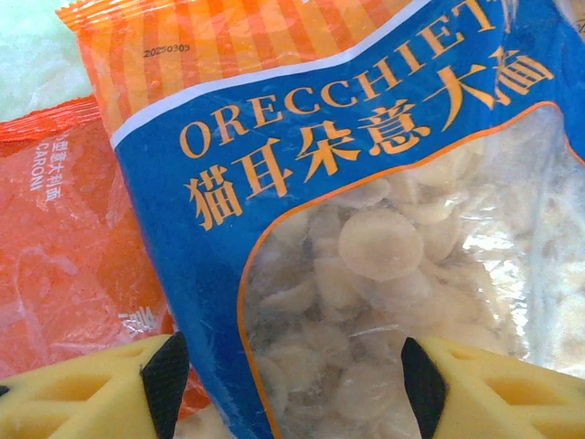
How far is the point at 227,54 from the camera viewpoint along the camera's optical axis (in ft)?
0.391

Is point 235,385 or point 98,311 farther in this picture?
point 98,311

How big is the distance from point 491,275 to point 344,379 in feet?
0.167

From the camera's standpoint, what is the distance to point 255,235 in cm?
10.0

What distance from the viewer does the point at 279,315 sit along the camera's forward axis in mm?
103

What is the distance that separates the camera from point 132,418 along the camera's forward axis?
2.54 inches

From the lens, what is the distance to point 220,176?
4.07 inches

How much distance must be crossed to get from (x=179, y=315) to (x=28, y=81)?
18.6 centimetres

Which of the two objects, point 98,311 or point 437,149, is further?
point 98,311

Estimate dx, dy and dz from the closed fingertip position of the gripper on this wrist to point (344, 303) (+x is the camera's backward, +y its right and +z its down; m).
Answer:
(-0.007, 0.014, -0.006)

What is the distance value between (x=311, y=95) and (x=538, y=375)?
85 mm

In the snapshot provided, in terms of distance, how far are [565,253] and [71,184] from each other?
0.173 meters

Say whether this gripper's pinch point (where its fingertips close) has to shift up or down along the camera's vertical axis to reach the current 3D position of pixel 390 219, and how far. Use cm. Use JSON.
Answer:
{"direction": "up", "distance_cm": 3.0}

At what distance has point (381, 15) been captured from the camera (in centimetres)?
11.0

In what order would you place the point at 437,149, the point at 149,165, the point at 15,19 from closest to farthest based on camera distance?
the point at 437,149 → the point at 149,165 → the point at 15,19

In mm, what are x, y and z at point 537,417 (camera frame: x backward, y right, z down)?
(-57, 39, 32)

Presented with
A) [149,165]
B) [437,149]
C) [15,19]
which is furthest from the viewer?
[15,19]

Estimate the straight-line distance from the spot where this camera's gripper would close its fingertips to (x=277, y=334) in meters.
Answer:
0.009

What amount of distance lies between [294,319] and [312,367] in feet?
0.048

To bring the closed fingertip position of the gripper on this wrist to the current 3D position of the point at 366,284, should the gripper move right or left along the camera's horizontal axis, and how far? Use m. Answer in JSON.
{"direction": "right", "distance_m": 0.019}

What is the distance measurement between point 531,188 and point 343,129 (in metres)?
0.057

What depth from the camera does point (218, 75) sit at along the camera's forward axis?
0.113 m

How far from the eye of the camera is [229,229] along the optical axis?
101 millimetres

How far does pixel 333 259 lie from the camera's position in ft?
0.334

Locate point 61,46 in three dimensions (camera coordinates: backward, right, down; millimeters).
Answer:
(-207, -134, -101)

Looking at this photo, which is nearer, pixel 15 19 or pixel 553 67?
pixel 553 67

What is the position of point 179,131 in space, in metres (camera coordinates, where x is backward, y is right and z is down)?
(-0.109, -0.034, -0.027)
